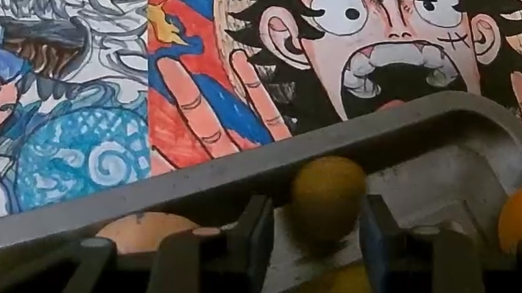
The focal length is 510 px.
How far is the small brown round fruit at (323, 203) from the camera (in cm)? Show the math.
Actual size ≈ 3.8 cm
Edges: (308, 252), (339, 156)
Size in pixels = √((339 − 308)² + (252 − 156)²) = 101 px
Distance = focal length × actual size ÷ size in pixels = 510 × 3.8 ÷ 101 = 19.2 cm
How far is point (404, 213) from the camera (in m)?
0.202
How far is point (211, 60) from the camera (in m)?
0.218
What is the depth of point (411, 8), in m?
0.262
